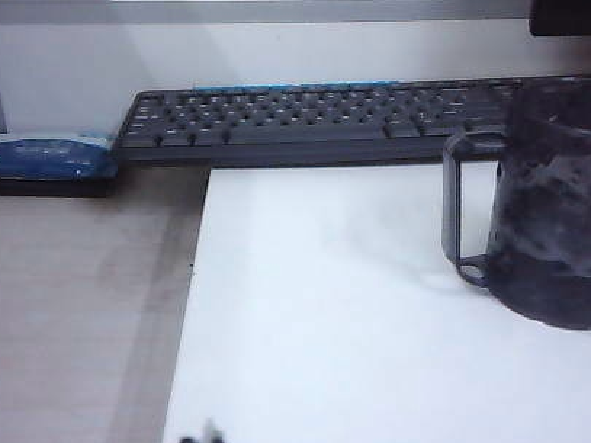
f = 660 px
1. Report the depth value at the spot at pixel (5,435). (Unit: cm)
Around 32.6 cm.
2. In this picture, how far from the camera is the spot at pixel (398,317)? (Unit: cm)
Around 32.0 cm.
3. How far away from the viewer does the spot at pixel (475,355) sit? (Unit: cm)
Around 29.7 cm.
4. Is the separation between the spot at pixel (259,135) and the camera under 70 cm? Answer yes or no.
Yes.
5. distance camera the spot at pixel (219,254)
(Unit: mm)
Around 367 mm.
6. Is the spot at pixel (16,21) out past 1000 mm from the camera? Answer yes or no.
No.
